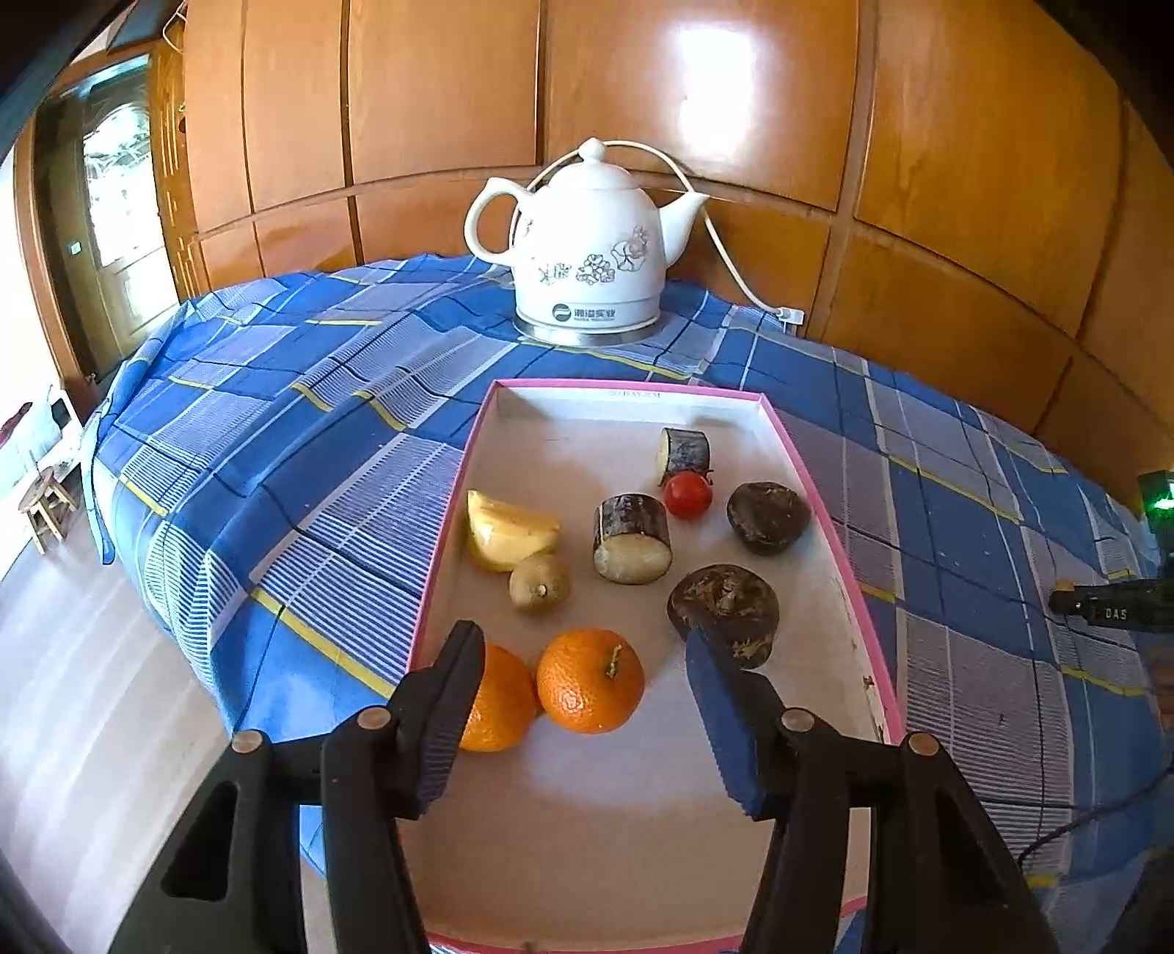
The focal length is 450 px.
- Suppose you list the objects from nearest to farthest relative to the camera. Is the yellow fruit wedge listed later than the white electric kettle?
- No
- Listing the cherry tomato at pixel (x=688, y=494) and the yellow fruit wedge by position from left to right, someone accidentally reversed the order. Which ended up first, the cherry tomato at pixel (x=688, y=494) or the yellow fruit wedge?
- The cherry tomato
- A horizontal scan of the image sees the cherry tomato at pixel (x=688, y=494) before the yellow fruit wedge. At which edge, right or left, does the scan finish?
- Left
